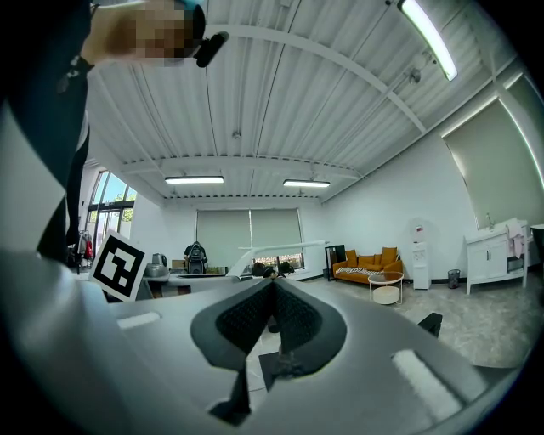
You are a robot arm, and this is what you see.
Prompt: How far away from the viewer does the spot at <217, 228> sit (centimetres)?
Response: Approx. 365.3 centimetres.

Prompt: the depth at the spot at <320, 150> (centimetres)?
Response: Approx. 213.2 centimetres.

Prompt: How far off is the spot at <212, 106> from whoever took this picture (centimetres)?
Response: Approx. 115.3 centimetres.

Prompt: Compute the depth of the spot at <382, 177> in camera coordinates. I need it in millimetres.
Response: Approx. 2308 millimetres.

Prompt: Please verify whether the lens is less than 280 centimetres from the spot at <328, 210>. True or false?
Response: False.

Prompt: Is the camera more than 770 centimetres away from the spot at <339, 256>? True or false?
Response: False.

